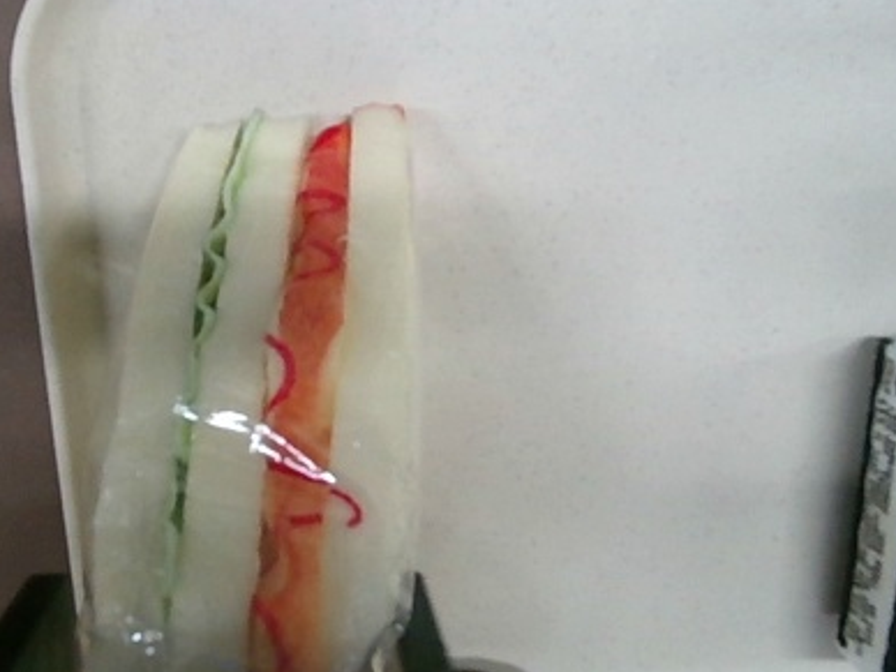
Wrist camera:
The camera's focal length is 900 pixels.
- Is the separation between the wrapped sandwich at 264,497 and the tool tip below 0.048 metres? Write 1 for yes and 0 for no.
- 1
